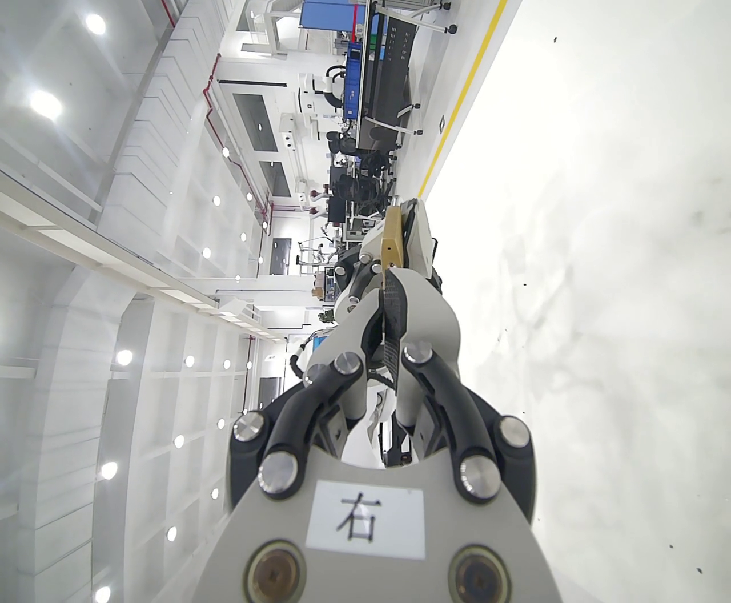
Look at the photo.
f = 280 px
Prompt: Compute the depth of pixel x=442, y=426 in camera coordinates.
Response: Looks like 7.3 centimetres.

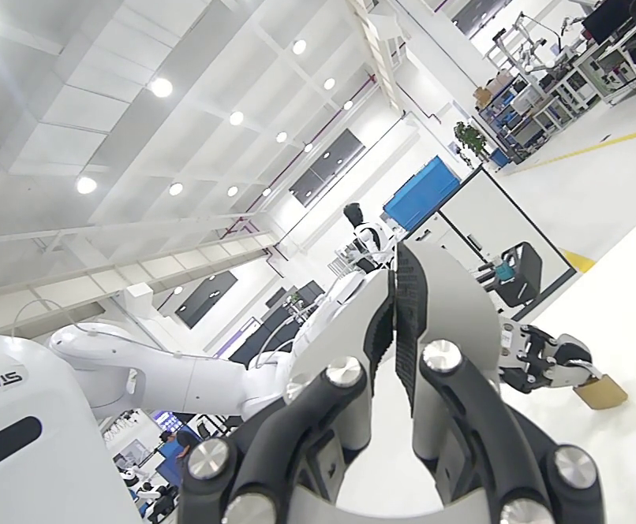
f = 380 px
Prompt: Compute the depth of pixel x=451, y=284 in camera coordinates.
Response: Looks like 9.9 centimetres.

